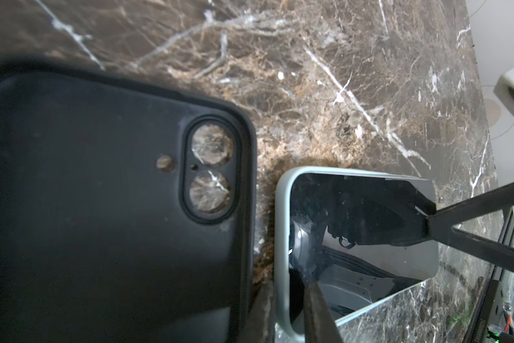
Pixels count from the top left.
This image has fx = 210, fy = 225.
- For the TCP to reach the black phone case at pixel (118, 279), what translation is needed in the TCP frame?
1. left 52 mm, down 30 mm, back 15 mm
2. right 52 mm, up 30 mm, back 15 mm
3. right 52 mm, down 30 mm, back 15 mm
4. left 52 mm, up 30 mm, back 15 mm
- 4
